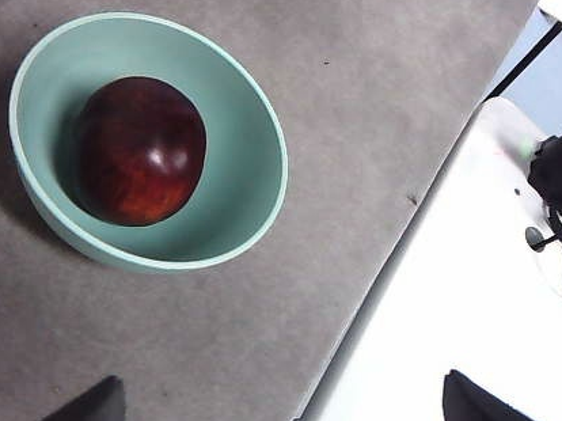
the bowl seen at (235, 140) depth - 315 mm
farthest of the point at (46, 393) and the point at (211, 351) - the point at (211, 351)
closest between the point at (325, 303) and the point at (213, 234) - the point at (213, 234)
the point at (41, 355) depth - 261 mm
the point at (348, 399) z-depth - 324 mm
